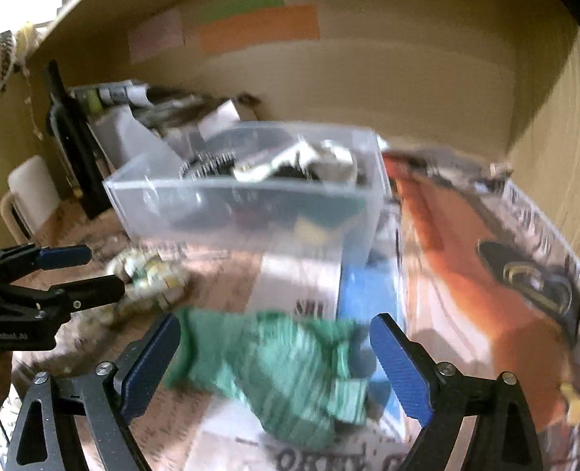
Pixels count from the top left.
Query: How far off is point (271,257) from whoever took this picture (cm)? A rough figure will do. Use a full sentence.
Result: The camera is separated from point (271,257) by 21 cm.
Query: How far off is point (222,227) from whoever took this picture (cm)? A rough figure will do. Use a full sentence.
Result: The camera is separated from point (222,227) by 21 cm.
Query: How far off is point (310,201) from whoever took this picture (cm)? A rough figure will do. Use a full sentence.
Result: The camera is separated from point (310,201) by 17 cm.
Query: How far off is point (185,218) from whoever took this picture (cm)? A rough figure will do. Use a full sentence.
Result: The camera is separated from point (185,218) by 21 cm.
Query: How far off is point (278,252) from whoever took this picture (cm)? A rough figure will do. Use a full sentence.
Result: The camera is separated from point (278,252) by 21 cm.
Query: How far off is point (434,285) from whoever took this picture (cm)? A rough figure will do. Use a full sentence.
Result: The camera is separated from point (434,285) by 17 cm.
